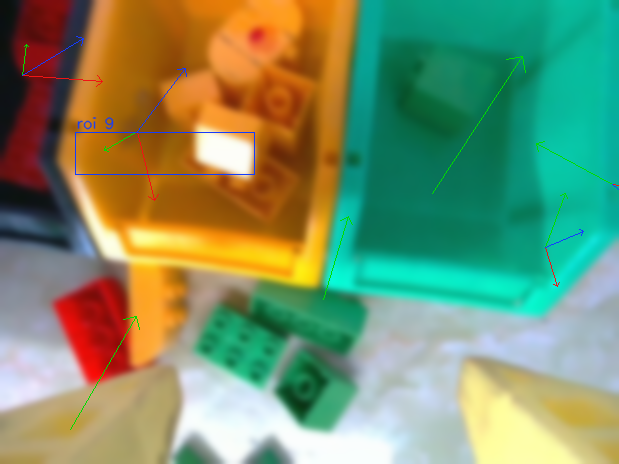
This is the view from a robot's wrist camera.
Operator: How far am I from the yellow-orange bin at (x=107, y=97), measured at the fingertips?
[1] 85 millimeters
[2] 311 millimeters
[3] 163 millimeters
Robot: [3] 163 millimeters
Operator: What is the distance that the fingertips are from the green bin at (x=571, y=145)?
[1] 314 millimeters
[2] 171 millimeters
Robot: [2] 171 millimeters
